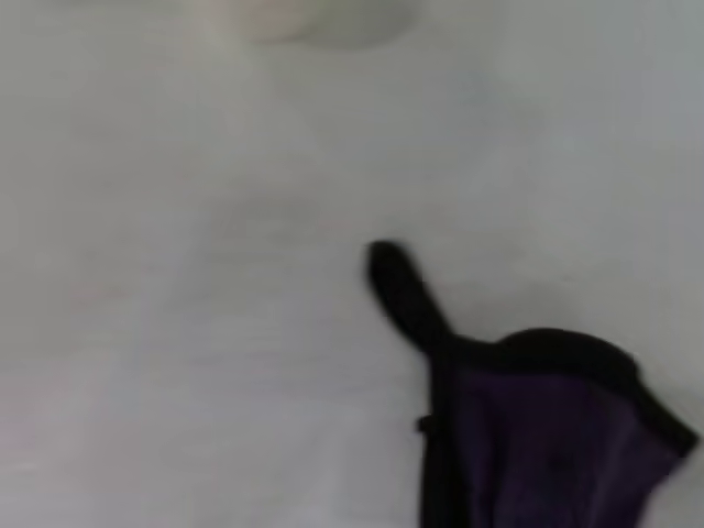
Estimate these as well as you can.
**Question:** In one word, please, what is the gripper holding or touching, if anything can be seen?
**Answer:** Nothing

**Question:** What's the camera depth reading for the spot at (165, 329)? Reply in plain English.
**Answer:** Roughly 22.8 cm.

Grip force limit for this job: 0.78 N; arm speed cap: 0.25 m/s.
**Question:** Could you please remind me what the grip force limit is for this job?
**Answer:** 0.78 N

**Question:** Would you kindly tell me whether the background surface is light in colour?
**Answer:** Yes, it is light.

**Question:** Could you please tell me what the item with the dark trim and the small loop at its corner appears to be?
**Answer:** It appears to be a fabric item, possibly a pot holder or an oven mitt.

